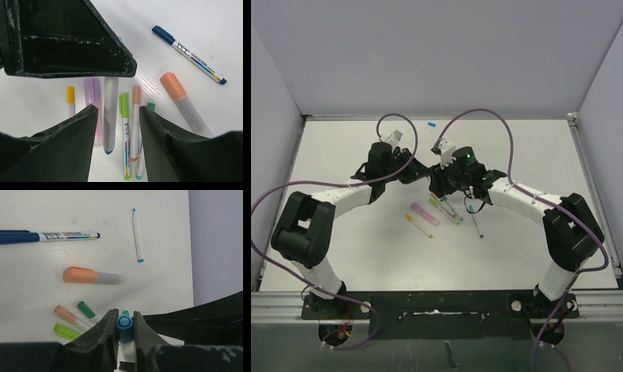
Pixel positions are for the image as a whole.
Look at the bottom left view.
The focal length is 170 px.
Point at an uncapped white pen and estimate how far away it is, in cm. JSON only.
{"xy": [137, 235], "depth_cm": 36.2}
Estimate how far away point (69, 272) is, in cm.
22.4
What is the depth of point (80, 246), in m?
0.252
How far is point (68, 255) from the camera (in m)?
0.238
